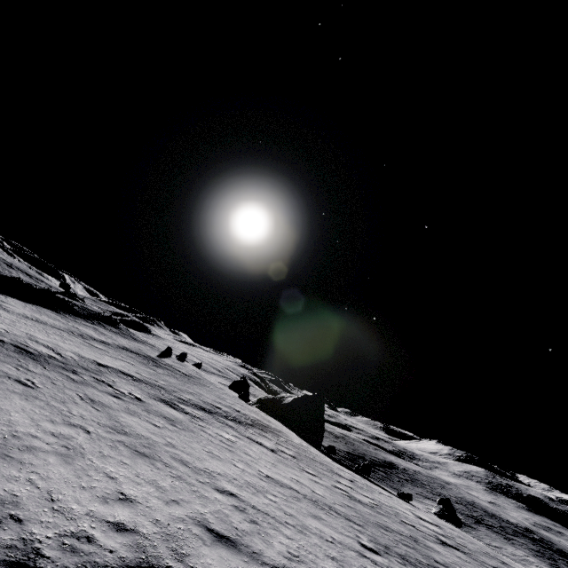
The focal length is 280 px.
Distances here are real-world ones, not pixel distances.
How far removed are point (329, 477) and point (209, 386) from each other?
19.9m

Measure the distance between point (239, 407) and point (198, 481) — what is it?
20.7m

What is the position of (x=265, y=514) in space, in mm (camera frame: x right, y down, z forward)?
(-612, 7742, 9547)

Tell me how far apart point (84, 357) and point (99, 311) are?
36029mm

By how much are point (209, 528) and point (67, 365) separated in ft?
45.9

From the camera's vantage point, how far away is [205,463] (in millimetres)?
11445

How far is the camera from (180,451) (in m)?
11.5

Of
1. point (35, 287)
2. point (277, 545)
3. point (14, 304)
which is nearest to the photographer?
point (277, 545)

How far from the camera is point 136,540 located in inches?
230

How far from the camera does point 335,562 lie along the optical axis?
28.1 feet

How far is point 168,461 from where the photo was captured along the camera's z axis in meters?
10.1

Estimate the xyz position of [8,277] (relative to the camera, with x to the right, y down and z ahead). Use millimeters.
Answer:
(-42148, -1018, 43438)

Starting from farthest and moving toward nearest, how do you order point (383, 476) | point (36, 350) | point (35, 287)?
point (383, 476)
point (35, 287)
point (36, 350)

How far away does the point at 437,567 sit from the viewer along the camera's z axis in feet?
38.2

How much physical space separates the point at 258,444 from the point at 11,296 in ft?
119

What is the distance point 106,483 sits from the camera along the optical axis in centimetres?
724

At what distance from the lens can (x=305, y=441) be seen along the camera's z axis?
107 feet

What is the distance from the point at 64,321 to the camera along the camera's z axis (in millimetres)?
33719

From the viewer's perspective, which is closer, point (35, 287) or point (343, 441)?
point (35, 287)

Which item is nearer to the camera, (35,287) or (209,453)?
(209,453)

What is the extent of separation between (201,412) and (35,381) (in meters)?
10.8

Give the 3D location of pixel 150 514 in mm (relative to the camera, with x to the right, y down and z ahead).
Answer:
(-3219, 5550, 6844)

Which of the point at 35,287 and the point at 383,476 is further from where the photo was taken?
the point at 383,476
